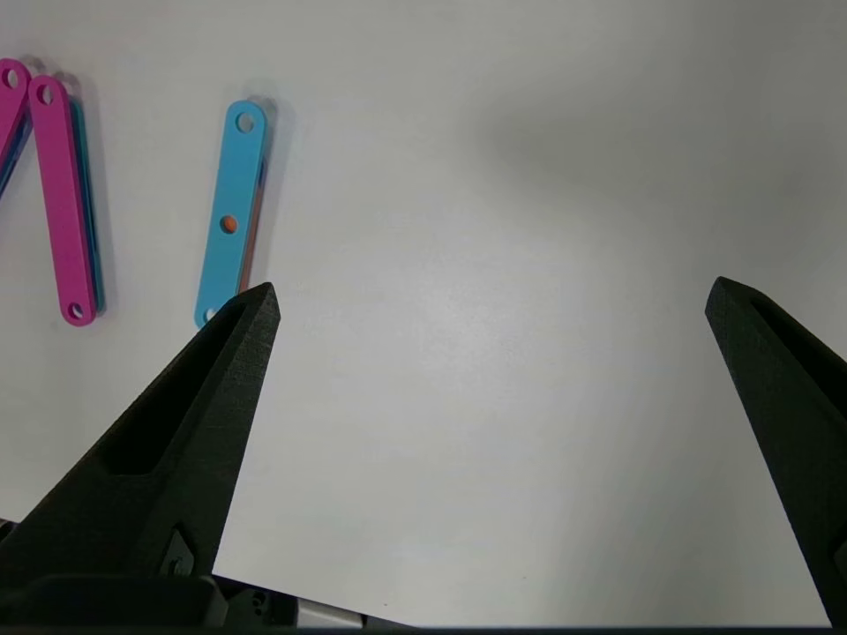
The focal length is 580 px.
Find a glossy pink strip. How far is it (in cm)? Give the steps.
Position in the image: (50, 111)
Edge pixels: (45, 76), (80, 326)
Size in pixels = √((80 − 45)² + (326 − 76)²) = 252 px
True size ≈ 12.9 cm
Depth = focal length × true size / size in pixels = 580 × 12.9 / 252 = 29.7 cm
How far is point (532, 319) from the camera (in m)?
0.284
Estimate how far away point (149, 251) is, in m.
0.311
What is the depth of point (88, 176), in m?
0.305
